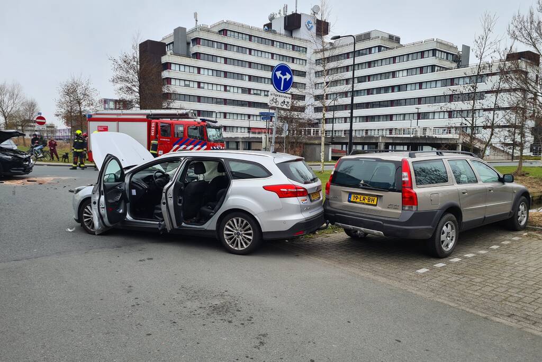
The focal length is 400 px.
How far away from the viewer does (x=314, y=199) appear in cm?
632

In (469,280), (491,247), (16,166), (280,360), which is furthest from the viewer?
(16,166)

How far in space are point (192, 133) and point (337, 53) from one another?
52242mm

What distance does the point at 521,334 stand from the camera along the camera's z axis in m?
3.69

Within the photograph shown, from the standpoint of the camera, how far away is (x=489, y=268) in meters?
5.62

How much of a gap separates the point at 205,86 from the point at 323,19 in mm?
58144

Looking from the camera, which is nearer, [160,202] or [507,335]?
[507,335]

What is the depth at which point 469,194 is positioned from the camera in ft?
21.2

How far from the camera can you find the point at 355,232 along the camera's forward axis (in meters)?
7.28

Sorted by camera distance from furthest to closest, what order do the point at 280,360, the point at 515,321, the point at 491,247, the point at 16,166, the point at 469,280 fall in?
1. the point at 16,166
2. the point at 491,247
3. the point at 469,280
4. the point at 515,321
5. the point at 280,360

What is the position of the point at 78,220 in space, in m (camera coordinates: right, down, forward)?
(-3.52, 0.72, 7.28)

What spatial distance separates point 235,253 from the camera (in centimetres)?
609

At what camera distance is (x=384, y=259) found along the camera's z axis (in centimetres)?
604

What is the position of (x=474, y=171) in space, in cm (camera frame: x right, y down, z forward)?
(351, -16, 687)

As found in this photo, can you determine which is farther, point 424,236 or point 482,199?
point 482,199

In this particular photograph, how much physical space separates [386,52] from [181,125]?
6300 cm

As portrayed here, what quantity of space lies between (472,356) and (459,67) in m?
73.8

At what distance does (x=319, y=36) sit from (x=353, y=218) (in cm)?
1745

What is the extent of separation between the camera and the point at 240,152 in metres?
6.54

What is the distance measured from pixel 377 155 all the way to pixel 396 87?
240 feet

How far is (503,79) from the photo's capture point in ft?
55.5

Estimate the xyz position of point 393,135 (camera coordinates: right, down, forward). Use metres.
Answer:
(15.38, -5.67, 50.22)

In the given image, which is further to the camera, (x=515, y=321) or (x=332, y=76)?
(x=332, y=76)
